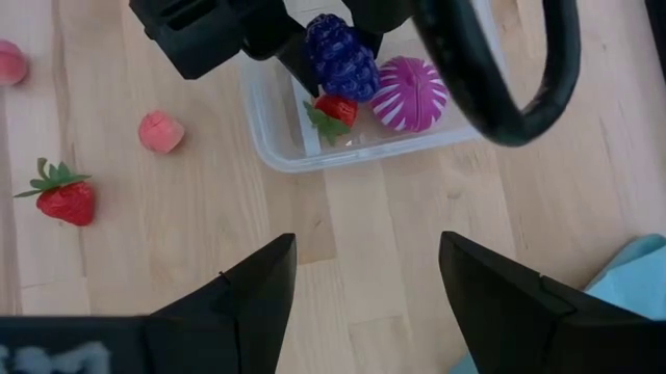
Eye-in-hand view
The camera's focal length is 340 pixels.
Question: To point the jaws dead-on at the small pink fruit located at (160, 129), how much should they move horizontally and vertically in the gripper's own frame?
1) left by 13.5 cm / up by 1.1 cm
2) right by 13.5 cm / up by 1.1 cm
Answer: 1

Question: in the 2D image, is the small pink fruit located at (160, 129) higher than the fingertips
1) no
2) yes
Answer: 2

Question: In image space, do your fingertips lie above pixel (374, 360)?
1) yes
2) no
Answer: 1

